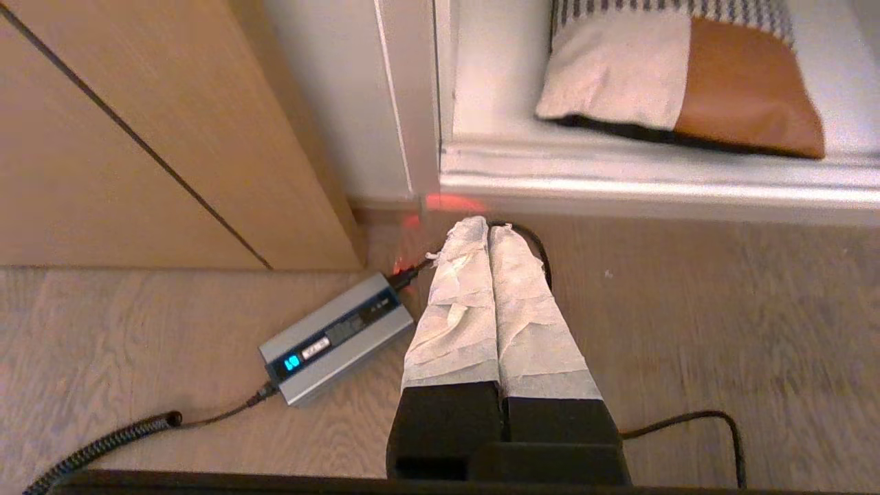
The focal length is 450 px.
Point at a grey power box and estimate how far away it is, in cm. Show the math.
Pixel: (331, 339)
Edge pixels: (272, 379), (397, 296)
Span in pixels = √((397 − 272)² + (379 − 296)²) = 150 px
True span ≈ 21.0 cm
Depth = focal length × true span ÷ span in pixels = 450 × 21.0 ÷ 150 = 63.0 cm
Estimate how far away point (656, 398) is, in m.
0.657
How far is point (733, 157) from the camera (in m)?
0.729
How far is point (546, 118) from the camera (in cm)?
66.8
